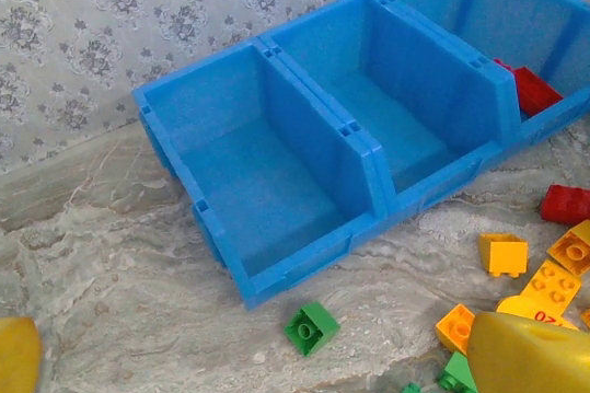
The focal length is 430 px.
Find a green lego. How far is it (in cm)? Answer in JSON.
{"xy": [313, 325], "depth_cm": 37.5}
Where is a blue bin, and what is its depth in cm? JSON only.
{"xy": [325, 128], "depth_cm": 40.1}
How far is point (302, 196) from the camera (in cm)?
47.5
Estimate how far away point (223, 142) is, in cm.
53.4
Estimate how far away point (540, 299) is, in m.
0.365
